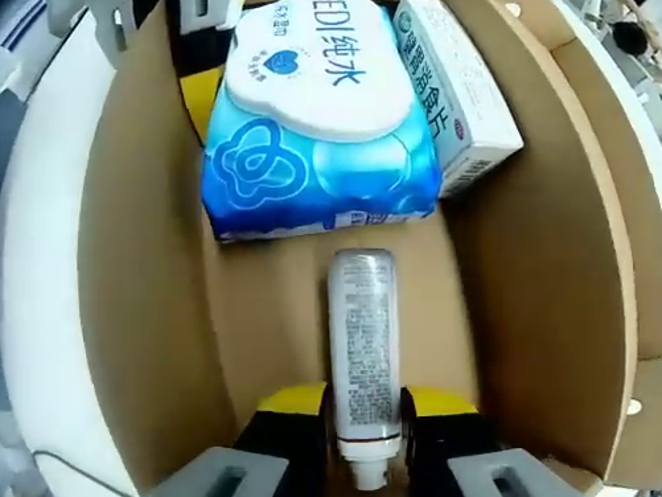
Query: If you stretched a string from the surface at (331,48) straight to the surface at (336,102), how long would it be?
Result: around 3.2 cm
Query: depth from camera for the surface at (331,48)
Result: around 9.3 cm
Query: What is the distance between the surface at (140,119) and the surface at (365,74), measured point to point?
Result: around 8.4 cm
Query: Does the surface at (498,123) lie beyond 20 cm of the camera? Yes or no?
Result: no
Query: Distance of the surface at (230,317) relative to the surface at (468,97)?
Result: around 14.6 cm
